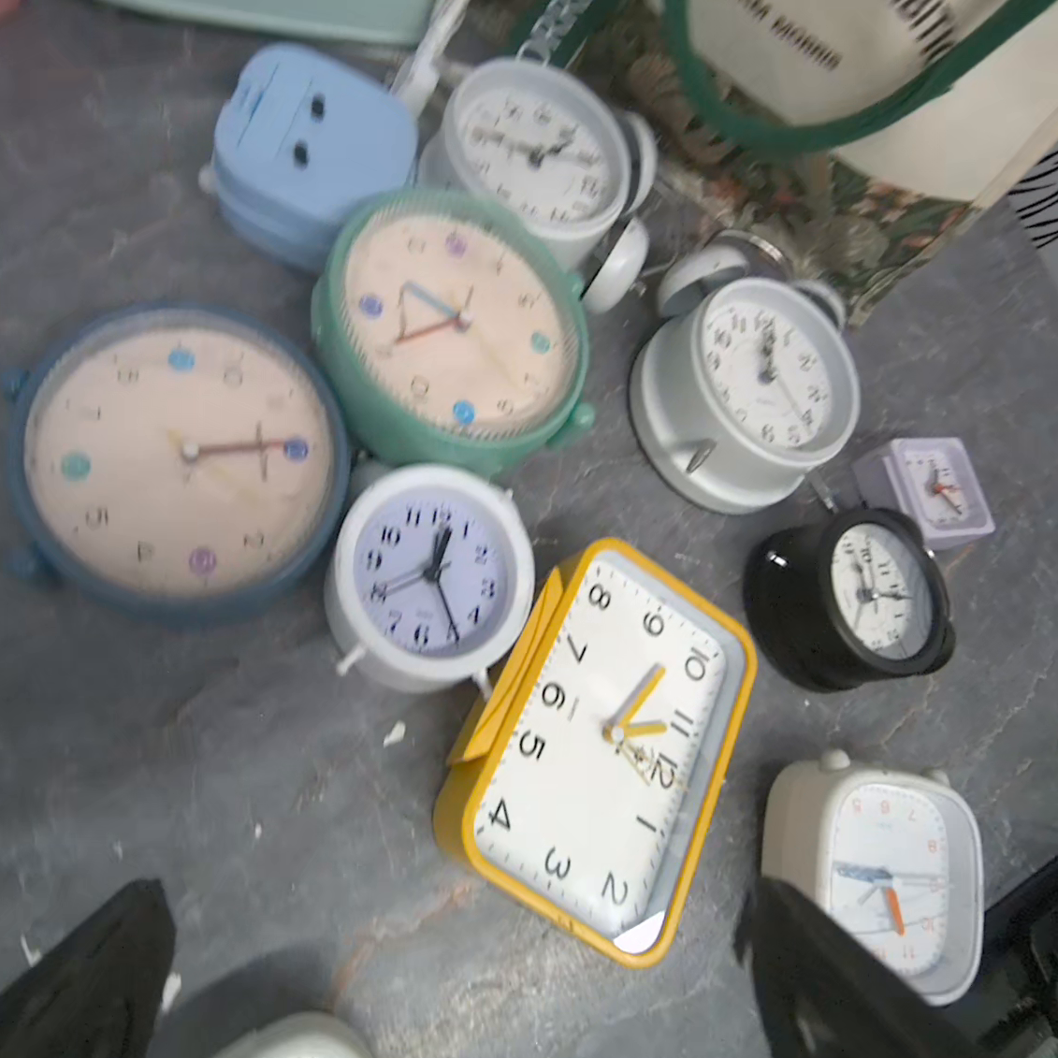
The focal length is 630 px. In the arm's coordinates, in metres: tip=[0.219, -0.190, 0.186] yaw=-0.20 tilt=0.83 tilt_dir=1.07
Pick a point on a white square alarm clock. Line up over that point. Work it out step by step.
White square alarm clock: pixel (912, 476)
Where the gripper would land: (327, 817)
Offset right in the picture ≈ 0.326 m
Offset up in the picture ≈ 0.168 m
Picture right, in the arm's axes = (cos(yaw), sin(yaw)) = (cos(-0.20), sin(-0.20)) = (0.980, -0.199)
Picture up, in the arm's axes = (-sin(yaw), cos(yaw)) = (0.199, 0.980)
Move = offset right × picture right + offset up × picture up = 0.326 × (0.980, -0.199) + 0.168 × (0.199, 0.980) = (0.353, 0.100) m
Target = tip + move = (0.219, -0.190) + (0.353, 0.100) = (0.572, -0.090) m
Length of the move = √(0.353² + 0.100²) = 0.367 m
Lined up before the move (within 0.02 m)? 0.367 ≥ 0.02, so no
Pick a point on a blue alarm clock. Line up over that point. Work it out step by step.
Blue alarm clock: pixel (177, 460)
Where the gripper would land: (327, 817)
Offset right in the picture ≈ -0.070 m
Offset up in the picture ≈ 0.128 m
Picture right, in the arm's axes = (cos(yaw), sin(yaw)) = (cos(-0.20), sin(-0.20)) = (0.980, -0.199)
Picture up, in the arm's axes = (-sin(yaw), cos(yaw)) = (0.199, 0.980)
Move = offset right × picture right + offset up × picture up = -0.070 × (0.980, -0.199) + 0.128 × (0.199, 0.980) = (-0.043, 0.139) m
Target = tip + move = (0.219, -0.190) + (-0.043, 0.139) = (0.176, -0.051) m
Length of the move = √((-0.043)² + 0.139²) = 0.145 m
Lined up before the move (within 0.02 m)? 0.145 ≥ 0.02, so no
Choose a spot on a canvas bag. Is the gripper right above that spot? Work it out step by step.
Canvas bag: pixel (944, 75)
Where the gripper would land: (327, 817)
Offset right in the picture ≈ 0.234 m
Offset up in the picture ≈ 0.287 m
Picture right, in the arm's axes = (cos(yaw), sin(yaw)) = (cos(-0.20), sin(-0.20)) = (0.980, -0.199)
Picture up, in the arm's axes = (-sin(yaw), cos(yaw)) = (0.199, 0.980)
Move = offset right × picture right + offset up × picture up = 0.234 × (0.980, -0.199) + 0.287 × (0.199, 0.980) = (0.286, 0.235) m
Target = tip + move = (0.219, -0.190) + (0.286, 0.235) = (0.505, 0.045) m
Length of the move = √(0.286² + 0.235²) = 0.370 m
Lined up (within 0.02 m)? 0.370 ≥ 0.02, so no
